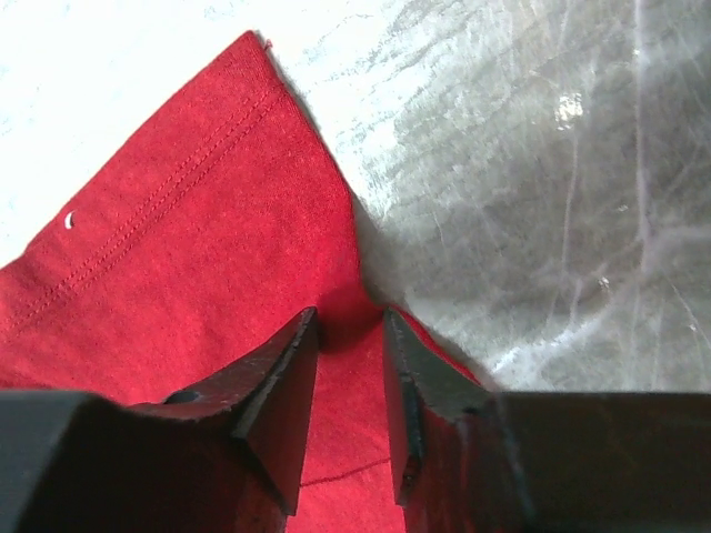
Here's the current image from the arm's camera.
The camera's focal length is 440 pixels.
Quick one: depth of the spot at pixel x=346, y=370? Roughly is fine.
17 centimeters
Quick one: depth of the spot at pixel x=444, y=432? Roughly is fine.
4 centimeters
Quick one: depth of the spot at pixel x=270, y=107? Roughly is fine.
15 centimeters
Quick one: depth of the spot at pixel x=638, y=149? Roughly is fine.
13 centimeters
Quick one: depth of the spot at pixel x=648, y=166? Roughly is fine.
13 centimeters
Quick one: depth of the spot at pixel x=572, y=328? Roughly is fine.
15 centimeters
